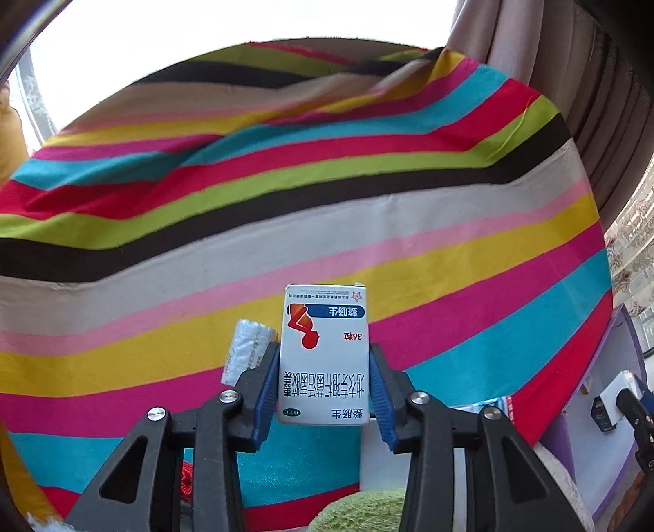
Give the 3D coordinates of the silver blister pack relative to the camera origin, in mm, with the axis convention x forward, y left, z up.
(142, 44, -40)
